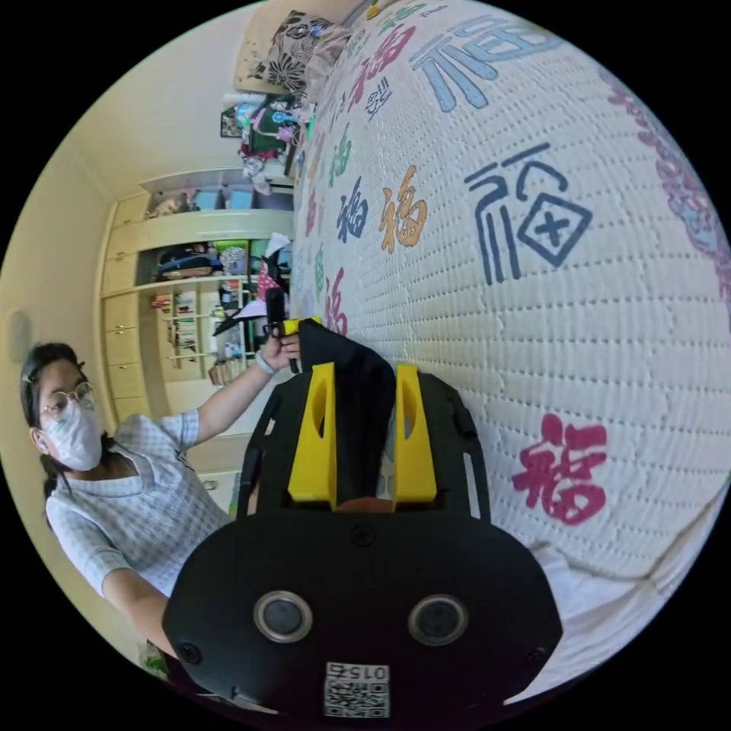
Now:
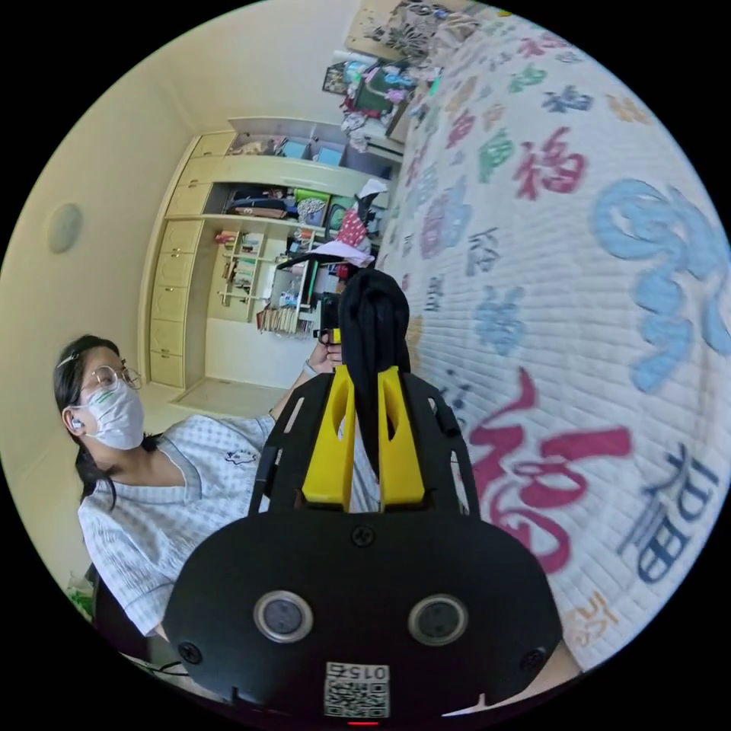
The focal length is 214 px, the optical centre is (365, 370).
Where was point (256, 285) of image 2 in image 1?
[201, 342]
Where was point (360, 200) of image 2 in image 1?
[268, 259]
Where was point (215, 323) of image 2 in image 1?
[172, 387]
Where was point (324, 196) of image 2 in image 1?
[242, 243]
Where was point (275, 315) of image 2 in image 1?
[225, 369]
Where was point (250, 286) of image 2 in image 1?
[195, 345]
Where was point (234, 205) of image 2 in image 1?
[161, 270]
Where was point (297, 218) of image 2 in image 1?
[222, 271]
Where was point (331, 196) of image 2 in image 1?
[250, 241]
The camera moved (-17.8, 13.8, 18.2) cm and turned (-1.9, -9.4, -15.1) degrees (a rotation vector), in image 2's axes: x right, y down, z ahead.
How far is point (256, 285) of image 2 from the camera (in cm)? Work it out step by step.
Same point in image 1: (201, 342)
Lens distortion: too large to triangulate
Depth by eye: about 242.5 cm
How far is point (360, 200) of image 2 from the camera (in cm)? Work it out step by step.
Same point in image 1: (268, 259)
Lens distortion: too large to triangulate
Depth by eye: about 99.2 cm
